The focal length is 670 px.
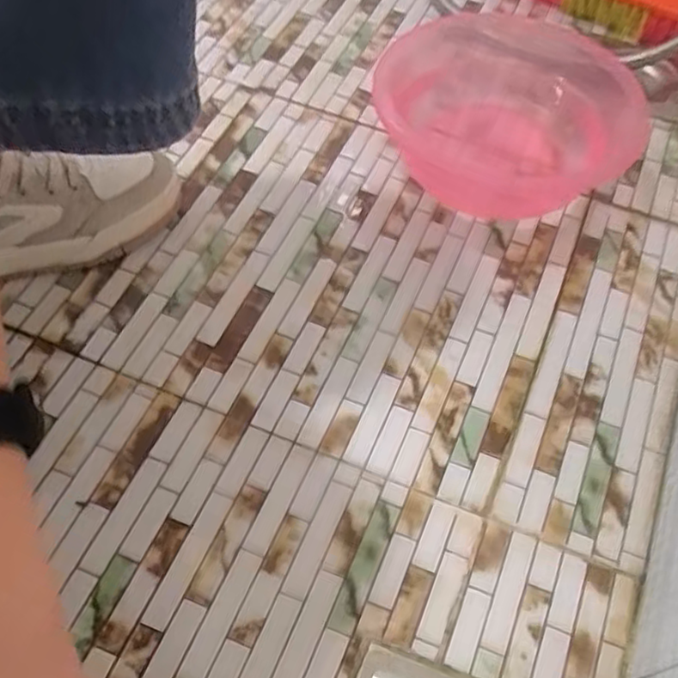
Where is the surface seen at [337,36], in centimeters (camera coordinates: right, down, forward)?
(-0.1, -28.5, 67.9)

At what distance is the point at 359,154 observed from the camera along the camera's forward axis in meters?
0.58

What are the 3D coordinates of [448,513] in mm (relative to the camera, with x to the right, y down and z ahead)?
(66, 106, 397)

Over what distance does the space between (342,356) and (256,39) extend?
0.36 m

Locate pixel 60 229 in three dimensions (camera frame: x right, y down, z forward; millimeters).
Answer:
(-186, -71, 464)

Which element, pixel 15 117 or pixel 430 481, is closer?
pixel 15 117

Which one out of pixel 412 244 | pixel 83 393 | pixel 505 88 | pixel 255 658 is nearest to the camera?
pixel 255 658

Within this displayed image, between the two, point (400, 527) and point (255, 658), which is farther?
point (400, 527)

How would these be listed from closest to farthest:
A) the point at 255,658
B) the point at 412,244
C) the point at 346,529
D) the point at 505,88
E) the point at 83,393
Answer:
the point at 255,658 < the point at 346,529 < the point at 83,393 < the point at 412,244 < the point at 505,88

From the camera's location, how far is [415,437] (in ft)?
1.39

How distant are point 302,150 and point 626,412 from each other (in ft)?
1.08

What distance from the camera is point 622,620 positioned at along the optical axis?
361mm

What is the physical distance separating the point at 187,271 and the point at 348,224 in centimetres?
12.9

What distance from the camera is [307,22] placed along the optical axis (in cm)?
68.9

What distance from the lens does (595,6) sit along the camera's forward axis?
679mm

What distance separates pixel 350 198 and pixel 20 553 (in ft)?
1.29

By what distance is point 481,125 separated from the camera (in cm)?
56.9

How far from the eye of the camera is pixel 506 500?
402 millimetres

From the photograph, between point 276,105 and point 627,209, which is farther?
point 276,105

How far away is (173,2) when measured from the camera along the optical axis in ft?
1.11

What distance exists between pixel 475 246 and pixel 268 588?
0.990 ft

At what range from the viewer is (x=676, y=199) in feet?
1.85

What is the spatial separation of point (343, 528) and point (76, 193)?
0.922 feet
